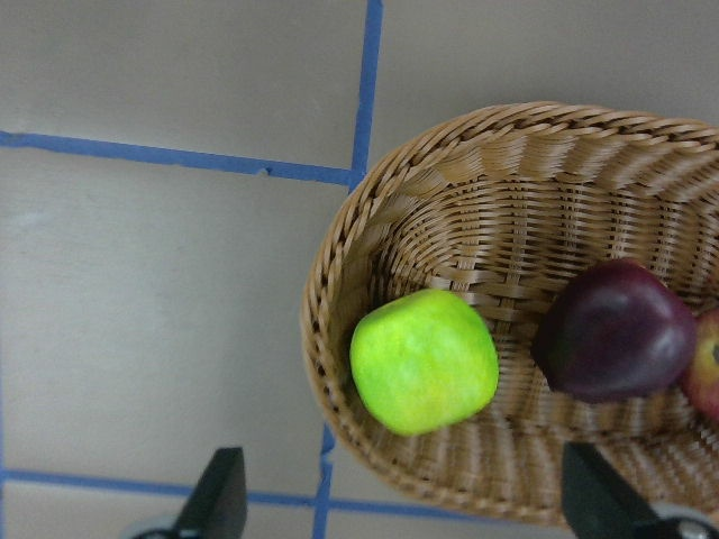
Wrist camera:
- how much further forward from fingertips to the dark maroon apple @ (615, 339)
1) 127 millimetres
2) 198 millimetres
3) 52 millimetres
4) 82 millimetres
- 1) 127 millimetres
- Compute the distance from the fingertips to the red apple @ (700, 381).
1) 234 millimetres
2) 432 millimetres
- 1) 234 millimetres
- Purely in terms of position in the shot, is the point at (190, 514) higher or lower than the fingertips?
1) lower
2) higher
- 1) lower
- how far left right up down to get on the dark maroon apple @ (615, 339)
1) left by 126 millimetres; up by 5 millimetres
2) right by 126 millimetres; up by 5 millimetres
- 2) right by 126 millimetres; up by 5 millimetres
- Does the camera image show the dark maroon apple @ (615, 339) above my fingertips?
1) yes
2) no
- 1) yes
